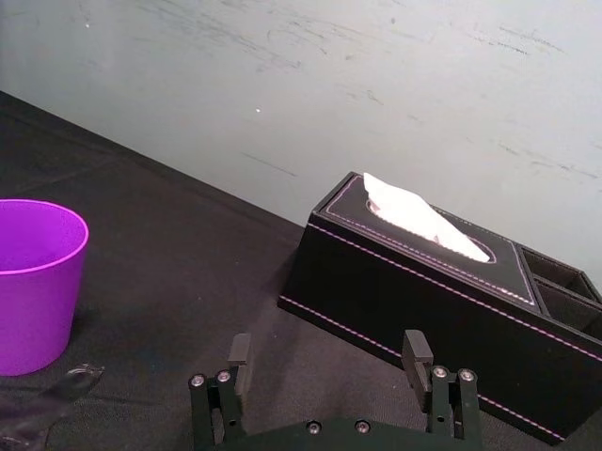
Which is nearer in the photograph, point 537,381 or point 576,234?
point 537,381

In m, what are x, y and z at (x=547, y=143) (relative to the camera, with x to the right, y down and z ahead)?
(0.362, -0.131, 0.546)

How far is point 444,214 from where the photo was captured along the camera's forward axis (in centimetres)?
35.0

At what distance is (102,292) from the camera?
270mm

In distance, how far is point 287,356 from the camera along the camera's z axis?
274 mm

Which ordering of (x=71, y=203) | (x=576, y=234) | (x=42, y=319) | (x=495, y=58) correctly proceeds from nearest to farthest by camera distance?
(x=42, y=319)
(x=71, y=203)
(x=495, y=58)
(x=576, y=234)

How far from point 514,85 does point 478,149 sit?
0.330ft

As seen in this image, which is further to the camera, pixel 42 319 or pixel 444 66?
pixel 444 66

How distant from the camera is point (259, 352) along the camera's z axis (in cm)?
26.8

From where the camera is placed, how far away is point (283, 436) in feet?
0.383

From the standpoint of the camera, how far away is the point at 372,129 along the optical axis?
627mm

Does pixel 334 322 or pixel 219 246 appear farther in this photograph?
pixel 219 246

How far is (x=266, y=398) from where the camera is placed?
0.239 meters

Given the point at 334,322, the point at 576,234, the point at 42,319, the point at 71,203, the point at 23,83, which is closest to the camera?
the point at 42,319

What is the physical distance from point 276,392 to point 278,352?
1.32 inches

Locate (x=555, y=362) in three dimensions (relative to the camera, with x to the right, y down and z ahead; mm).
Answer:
(169, 89, 248)

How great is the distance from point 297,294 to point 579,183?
1.651 ft

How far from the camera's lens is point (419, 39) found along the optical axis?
0.553 m

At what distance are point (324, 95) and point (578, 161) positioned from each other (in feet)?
1.321

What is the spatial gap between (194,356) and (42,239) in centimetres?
11.8

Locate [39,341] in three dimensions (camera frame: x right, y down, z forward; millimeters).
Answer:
(-141, 59, 196)

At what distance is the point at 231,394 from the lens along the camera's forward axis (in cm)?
14.8

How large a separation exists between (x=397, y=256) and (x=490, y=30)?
0.443 m
